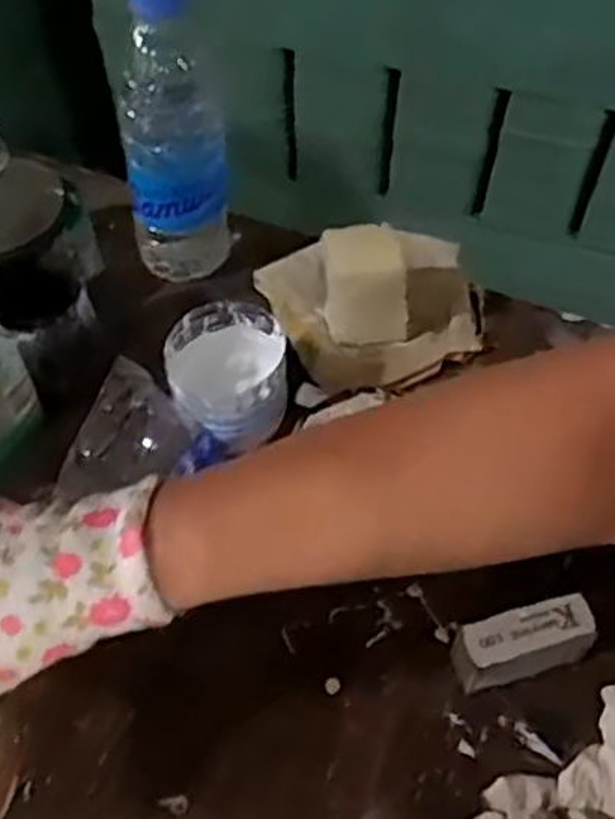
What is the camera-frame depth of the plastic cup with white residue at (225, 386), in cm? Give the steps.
Opposite edges: (233, 300), (233, 452)
Physical span across the view ≈ 9.3 cm
Span in the image = 452 − 300 = 152 px
Focal length ≈ 850 px
Depth = focal length × physical span ÷ span in the image = 850 × 9.3 ÷ 152 = 52.0 cm
